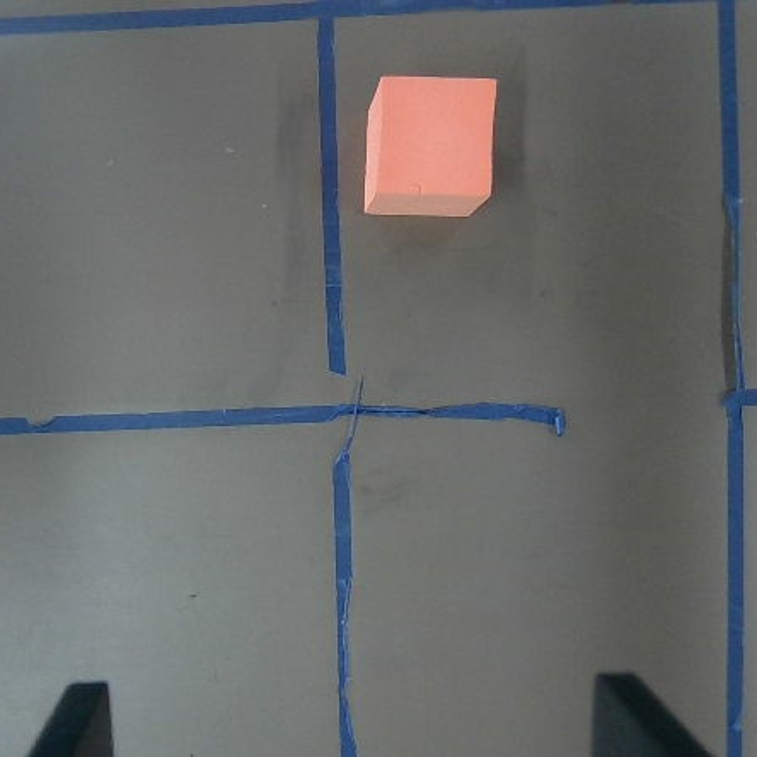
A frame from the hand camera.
1. Right or left: which way to slide the gripper toward the block at (430, 123)?
Right
2. How far ahead along the tool axis is the block at (430, 123) from the TCP?
27 cm
3. How much higher or lower than the tool line is the block at (430, 123), as seen by the wrist camera?
18 cm up
